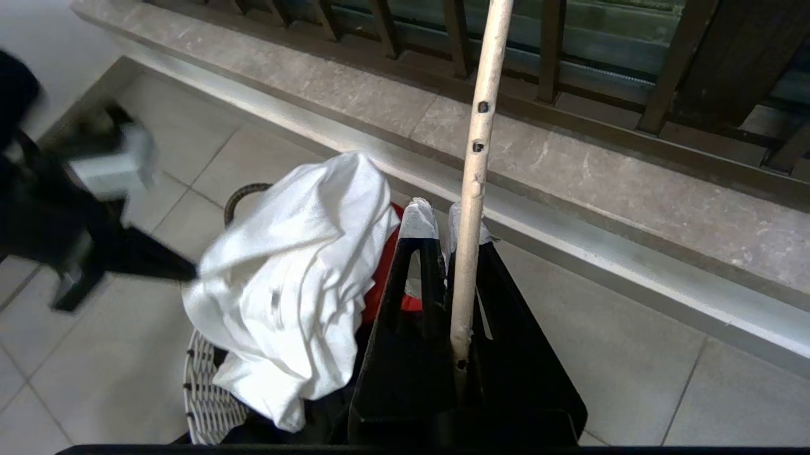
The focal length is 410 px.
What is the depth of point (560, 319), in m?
0.737
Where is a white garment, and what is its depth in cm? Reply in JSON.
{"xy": [274, 302], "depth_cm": 40.4}
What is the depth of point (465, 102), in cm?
63.1
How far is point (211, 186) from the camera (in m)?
1.114
